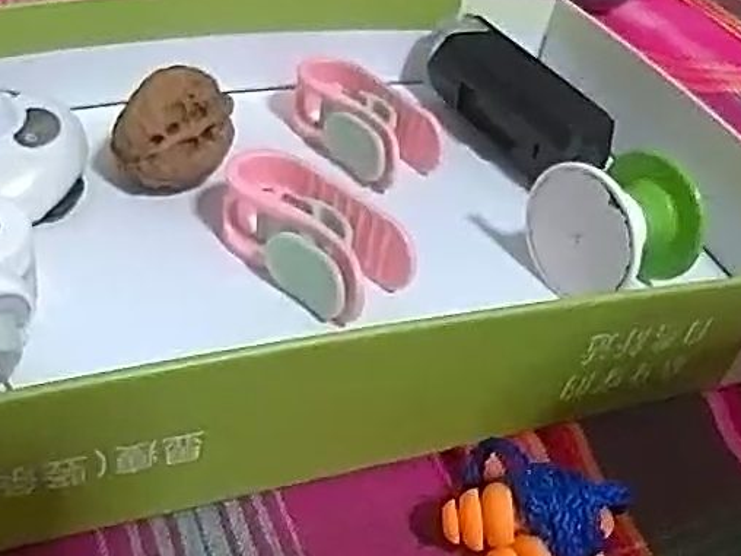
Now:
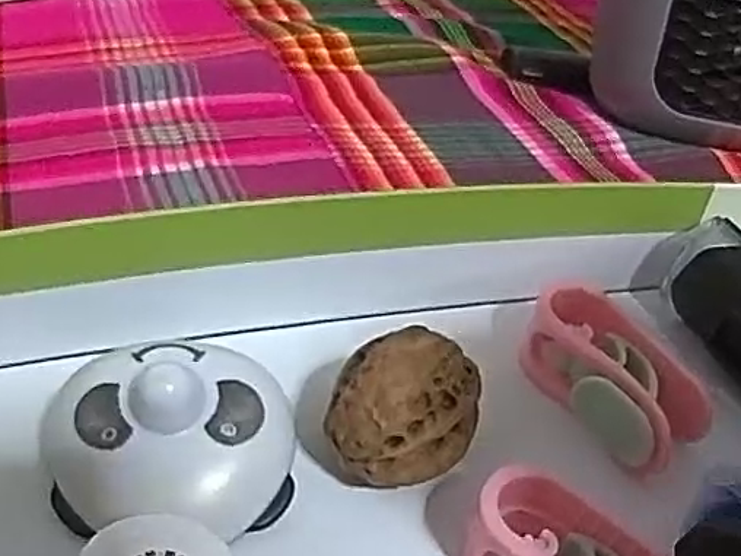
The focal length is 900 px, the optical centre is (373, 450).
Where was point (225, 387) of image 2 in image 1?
[32, 112]
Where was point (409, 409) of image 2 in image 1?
[166, 114]
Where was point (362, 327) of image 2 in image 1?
hidden
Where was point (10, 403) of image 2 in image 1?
out of view
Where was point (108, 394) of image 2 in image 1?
out of view
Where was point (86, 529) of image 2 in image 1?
out of view
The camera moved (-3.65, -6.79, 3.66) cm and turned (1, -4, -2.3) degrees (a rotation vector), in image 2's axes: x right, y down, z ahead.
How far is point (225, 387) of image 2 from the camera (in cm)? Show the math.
In image 1: (32, 112)
Lens distortion: too large to triangulate
Depth by eye ≈ 16.0 cm
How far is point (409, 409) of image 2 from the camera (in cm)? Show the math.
In image 1: (166, 114)
Lens distortion: too large to triangulate
Depth by eye ≈ 15.9 cm
